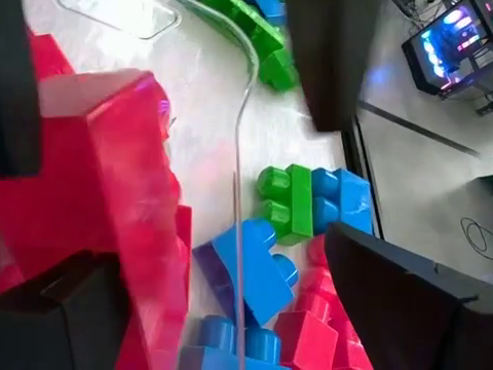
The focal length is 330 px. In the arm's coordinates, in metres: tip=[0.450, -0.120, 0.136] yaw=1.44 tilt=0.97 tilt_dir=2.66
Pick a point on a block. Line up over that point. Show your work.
Block: at (101, 175)
Spot straight below the gripper: (124, 304)
Offset right in the picture ≈ -0.048 m
Offset up in the picture ≈ -0.001 m
Picture right, in the arm's axes = (cos(yaw), sin(yaw)) = (cos(1.44), sin(1.44)) = (0.130, 0.991)
Picture up, in the arm's axes = (-sin(yaw), cos(yaw)) = (-0.991, 0.130)
Move = offset right × picture right + offset up × picture up = -0.048 × (0.130, 0.991) + (-0.001) × (-0.991, 0.130) = (-0.005, -0.048) m
Target = tip + move = (0.450, -0.120) + (-0.005, -0.048) = (0.445, -0.168) m
Distance to move = √((-0.005)² + (-0.048)²) = 0.048 m
Lined up to begin with (within 0.02 m)? 0.048 ≥ 0.02, so no
